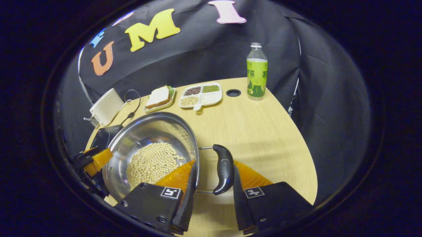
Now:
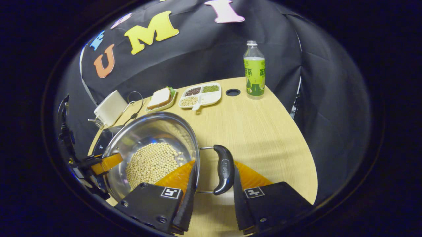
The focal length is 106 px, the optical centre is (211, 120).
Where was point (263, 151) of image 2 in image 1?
[265, 151]
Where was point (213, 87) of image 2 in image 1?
[213, 87]
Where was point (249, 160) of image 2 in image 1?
[249, 159]
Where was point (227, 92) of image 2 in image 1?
[228, 93]
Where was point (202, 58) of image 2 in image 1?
[202, 57]
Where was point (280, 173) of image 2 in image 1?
[279, 173]
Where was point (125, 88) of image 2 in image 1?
[122, 86]
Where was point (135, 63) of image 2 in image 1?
[133, 61]
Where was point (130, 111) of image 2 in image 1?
[127, 110]
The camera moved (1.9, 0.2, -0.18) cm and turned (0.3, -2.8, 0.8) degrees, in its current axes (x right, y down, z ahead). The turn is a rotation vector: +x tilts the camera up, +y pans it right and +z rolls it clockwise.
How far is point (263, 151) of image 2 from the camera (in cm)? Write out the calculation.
Same point in image 1: (265, 151)
Lens distortion: too large to triangulate
Depth ≈ 19.9 cm
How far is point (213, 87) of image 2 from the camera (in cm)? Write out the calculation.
Same point in image 1: (213, 87)
Lens distortion: too large to triangulate
Depth ≈ 43.1 cm
